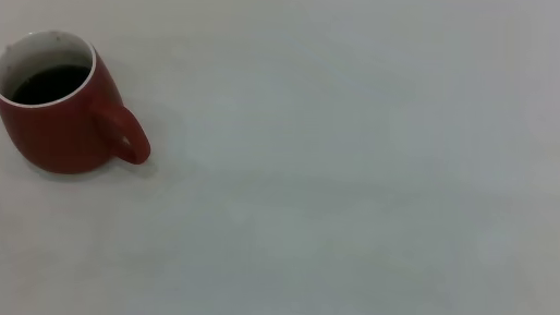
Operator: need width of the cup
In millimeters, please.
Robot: 96 mm, roughly.
